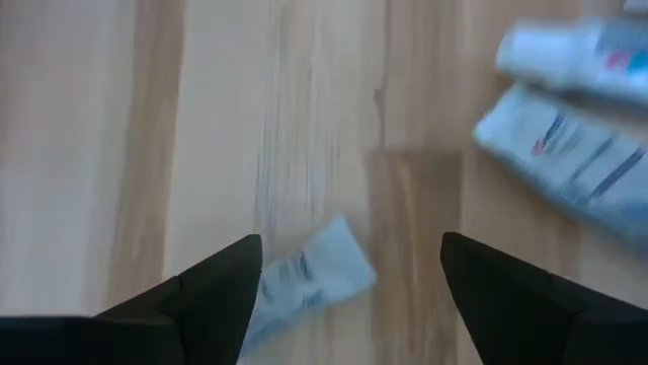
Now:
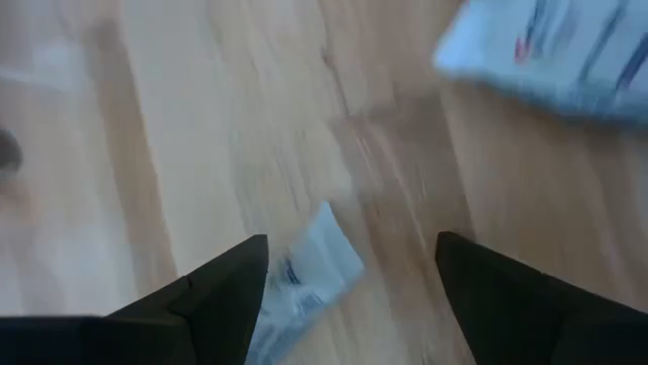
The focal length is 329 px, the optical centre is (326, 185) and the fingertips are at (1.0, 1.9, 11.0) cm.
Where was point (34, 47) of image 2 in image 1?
out of view
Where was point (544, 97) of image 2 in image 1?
[543, 184]
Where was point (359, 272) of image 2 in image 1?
[370, 282]
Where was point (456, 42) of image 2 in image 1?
[493, 122]
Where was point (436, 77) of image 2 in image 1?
[468, 142]
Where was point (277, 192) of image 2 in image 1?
[298, 195]
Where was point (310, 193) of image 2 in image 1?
[328, 204]
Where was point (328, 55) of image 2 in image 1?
[380, 94]
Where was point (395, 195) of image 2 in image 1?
[403, 225]
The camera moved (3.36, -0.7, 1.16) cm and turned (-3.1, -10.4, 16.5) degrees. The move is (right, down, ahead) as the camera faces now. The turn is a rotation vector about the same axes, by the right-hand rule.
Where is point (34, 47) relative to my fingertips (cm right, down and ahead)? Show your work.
In image 1: out of view, so can't triangulate
Depth by eye: about 18.7 cm
Right of the camera: about -16.8 cm
Down from the camera: about -8.0 cm
From the fingertips = (right, down, depth) - fingertips = (-16.8, -8.0, 18.7) - (1.0, 1.9, 11.0) = (-17.8, -9.9, 7.7) cm
If I closed now, would that point be between the fingertips? no
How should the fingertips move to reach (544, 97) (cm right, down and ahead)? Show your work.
In image 1: (543, 184)
Lens distortion: small
With the camera's turn undone = (543, 184) rotated by (3.1, 10.4, -16.5) degrees = (629, 84)
Shift in x = 629 - 544 = 85 px
Pixels from centre = 629 - 326 = 303 px
Depth = (focal length * move right - pixels from centre * move ahead) / shift = (329 * 3.36 - 303 * 1.16) / 85 = (1105.44 - 351.48) / 85 = 753.96 / 85 = 8.9 cm
Right of the camera = (x - centre x) * depth / focal length = (544 - 326) * 8.9 / 329 = 5.9 cm
Down from the camera = (y - centre y) * depth / focal length = (97 - 185) * 8.9 / 329 = -2.4 cm
From the fingertips = (right, down, depth) - fingertips = (5.9, -2.4, 8.9) - (1.0, 1.9, 11.0) = (4.9, -4.3, -2.1) cm
If I closed now, would that point be between the fingertips? no
